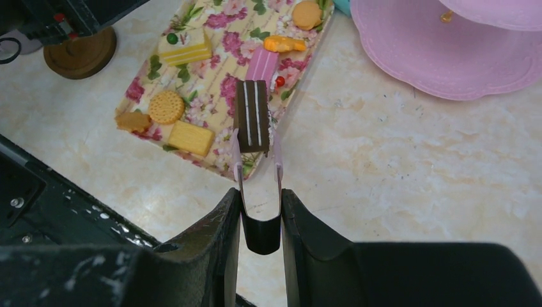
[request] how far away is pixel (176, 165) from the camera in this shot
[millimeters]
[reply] I'd say 364 mm.
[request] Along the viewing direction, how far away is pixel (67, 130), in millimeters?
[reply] It's 391 mm away.
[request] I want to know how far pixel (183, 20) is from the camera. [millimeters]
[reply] Close to 415 mm.
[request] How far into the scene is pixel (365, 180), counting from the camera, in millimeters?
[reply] Somewhere near 338 mm.
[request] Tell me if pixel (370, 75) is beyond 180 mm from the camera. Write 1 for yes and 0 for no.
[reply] 1
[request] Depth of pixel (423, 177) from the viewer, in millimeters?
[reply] Somewhere near 333 mm.
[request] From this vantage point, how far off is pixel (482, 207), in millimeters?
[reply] It's about 318 mm away.
